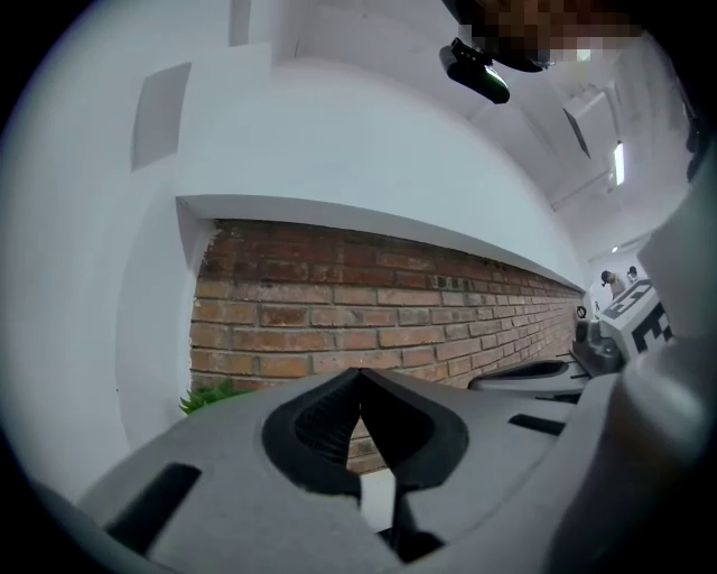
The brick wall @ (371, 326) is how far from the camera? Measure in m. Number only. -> 0.440
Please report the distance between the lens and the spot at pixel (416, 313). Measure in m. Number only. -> 0.492
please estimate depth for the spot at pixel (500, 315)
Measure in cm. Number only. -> 62.7
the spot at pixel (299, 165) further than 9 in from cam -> yes
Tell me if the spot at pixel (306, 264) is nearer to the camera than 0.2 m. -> no
